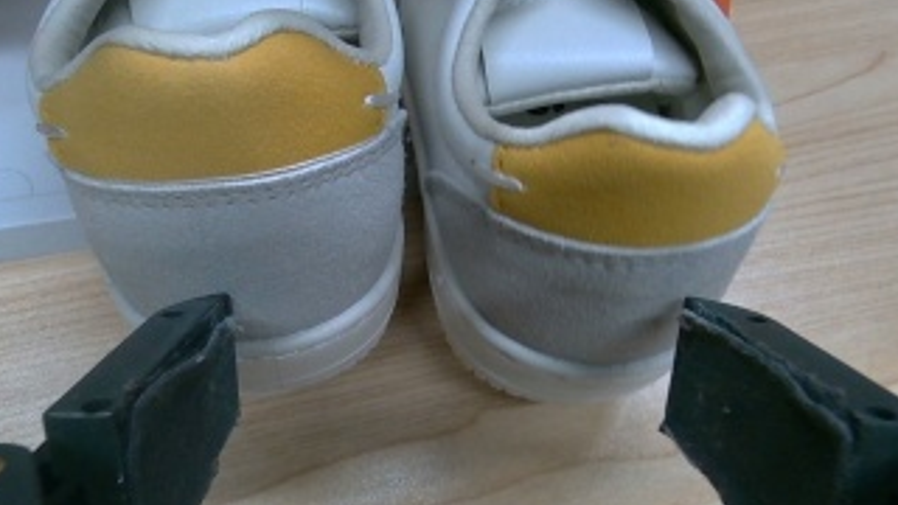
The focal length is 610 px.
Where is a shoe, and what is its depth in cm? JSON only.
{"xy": [599, 152], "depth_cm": 7.6}
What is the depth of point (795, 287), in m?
0.164
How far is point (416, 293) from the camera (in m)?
0.158
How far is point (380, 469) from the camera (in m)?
0.135
